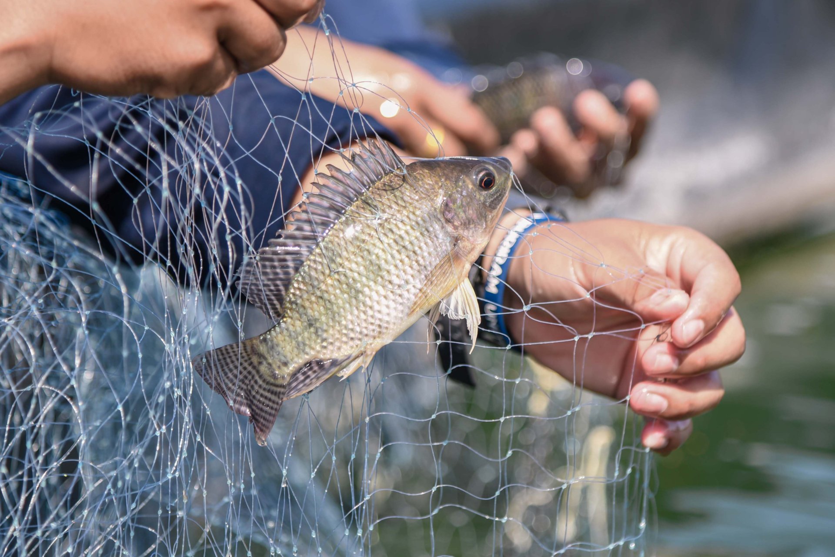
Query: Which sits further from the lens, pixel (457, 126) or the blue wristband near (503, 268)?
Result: pixel (457, 126)
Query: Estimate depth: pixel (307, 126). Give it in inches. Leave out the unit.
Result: 20.8
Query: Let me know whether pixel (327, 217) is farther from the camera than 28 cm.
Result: yes
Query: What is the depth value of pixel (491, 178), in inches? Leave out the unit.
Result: 18.5
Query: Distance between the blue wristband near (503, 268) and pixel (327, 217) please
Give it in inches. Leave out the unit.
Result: 4.5
